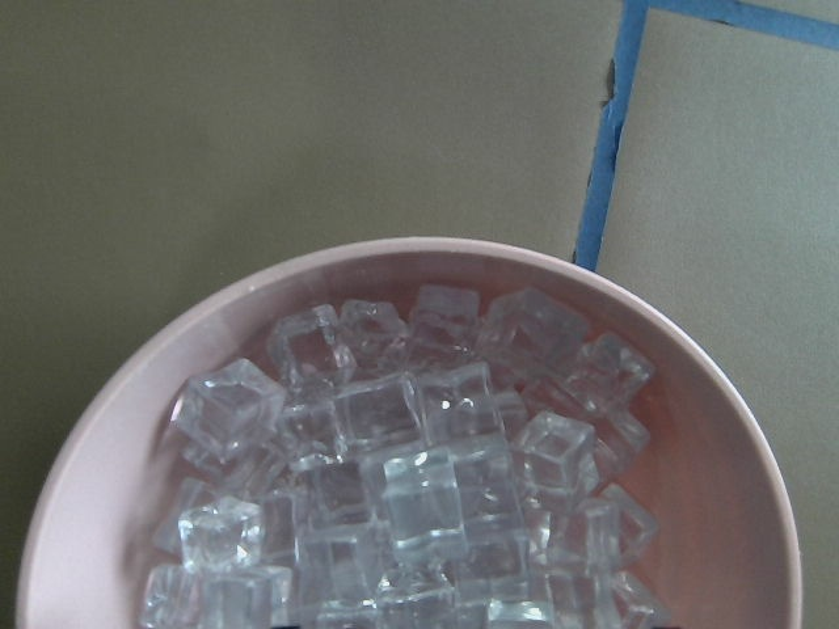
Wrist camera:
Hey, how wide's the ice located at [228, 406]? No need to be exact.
Around 3 centimeters.
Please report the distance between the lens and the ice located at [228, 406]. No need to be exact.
Around 18 centimeters.
